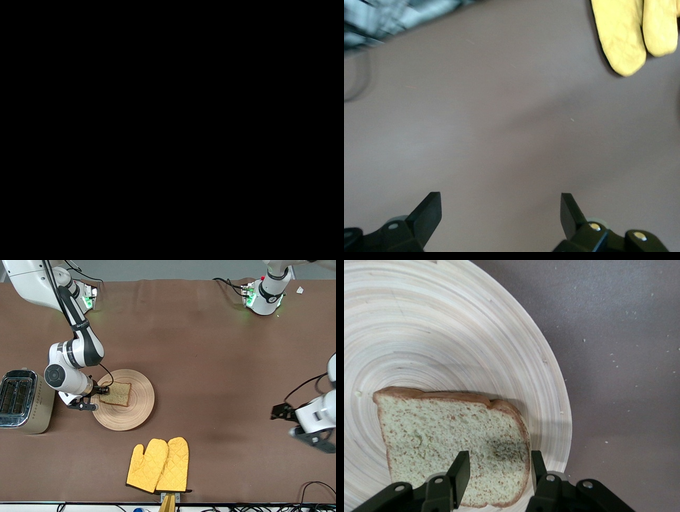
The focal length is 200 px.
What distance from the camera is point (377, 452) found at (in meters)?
0.21

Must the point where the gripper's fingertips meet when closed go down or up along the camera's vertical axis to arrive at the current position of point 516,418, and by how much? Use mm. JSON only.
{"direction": "up", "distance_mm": 35}

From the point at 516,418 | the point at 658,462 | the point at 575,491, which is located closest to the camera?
the point at 575,491

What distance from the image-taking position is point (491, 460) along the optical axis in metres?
0.17

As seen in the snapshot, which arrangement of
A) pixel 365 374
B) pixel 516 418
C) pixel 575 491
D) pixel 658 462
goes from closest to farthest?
pixel 575 491 → pixel 516 418 → pixel 365 374 → pixel 658 462

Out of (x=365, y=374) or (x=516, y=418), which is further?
(x=365, y=374)

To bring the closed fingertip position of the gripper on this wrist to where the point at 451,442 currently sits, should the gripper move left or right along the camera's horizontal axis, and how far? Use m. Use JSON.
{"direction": "left", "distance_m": 0.043}

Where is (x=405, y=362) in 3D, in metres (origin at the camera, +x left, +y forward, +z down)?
(0.098, 0.183, -0.022)

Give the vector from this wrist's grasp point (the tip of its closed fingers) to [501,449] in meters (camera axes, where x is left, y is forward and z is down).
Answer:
(-0.001, 0.008, -0.007)

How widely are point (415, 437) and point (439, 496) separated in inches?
3.80

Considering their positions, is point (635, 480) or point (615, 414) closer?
point (615, 414)

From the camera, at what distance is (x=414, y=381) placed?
189mm

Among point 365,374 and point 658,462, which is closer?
point 365,374

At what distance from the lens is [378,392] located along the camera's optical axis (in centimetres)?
17.6

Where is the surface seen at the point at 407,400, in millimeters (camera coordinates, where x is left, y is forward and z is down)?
(89, 171, 12)

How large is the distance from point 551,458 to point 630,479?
0.366ft

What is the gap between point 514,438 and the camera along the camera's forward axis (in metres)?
0.17

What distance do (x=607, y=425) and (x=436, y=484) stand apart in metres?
0.17

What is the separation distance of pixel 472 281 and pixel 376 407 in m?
0.15

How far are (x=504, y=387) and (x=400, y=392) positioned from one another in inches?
3.62

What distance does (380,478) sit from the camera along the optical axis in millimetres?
223

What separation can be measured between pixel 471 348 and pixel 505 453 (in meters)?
0.09

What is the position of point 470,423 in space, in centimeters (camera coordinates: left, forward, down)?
(3.5, 16.9, 3.0)

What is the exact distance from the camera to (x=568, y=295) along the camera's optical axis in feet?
0.57

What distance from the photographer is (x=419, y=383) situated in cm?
18.9

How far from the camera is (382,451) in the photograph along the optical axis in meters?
0.21

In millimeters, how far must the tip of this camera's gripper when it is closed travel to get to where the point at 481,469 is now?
27
